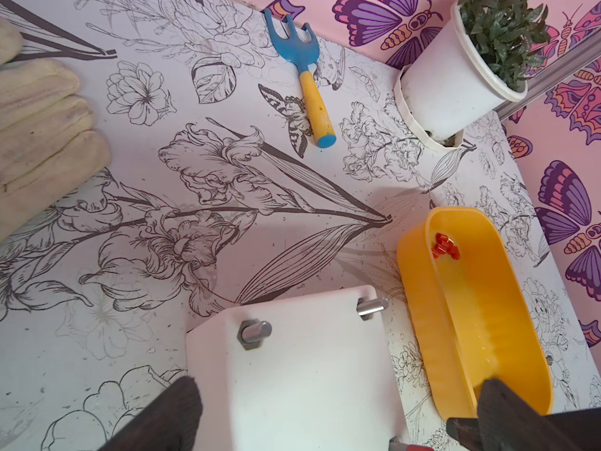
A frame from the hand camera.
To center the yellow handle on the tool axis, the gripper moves 2.4 cm left and 1.5 cm up.
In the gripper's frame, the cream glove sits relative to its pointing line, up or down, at 3.6 cm up.
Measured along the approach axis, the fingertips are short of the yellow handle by 32.5 cm.
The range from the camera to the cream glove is 21.4 cm.
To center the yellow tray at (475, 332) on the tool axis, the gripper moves 19.0 cm right and 24.3 cm down.
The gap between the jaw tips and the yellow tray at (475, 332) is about 40.5 cm.
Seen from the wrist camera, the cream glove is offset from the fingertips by 23.0 cm left.
